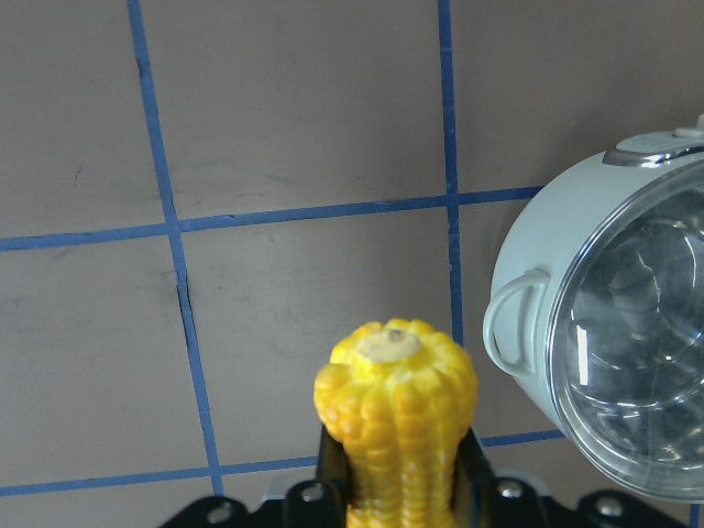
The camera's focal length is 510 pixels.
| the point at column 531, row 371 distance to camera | 0.34 m |
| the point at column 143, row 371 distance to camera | 0.46 m |
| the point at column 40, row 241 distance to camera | 0.43 m |
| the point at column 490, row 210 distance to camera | 0.44 m |
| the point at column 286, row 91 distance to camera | 0.41 m |
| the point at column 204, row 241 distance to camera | 0.44 m |
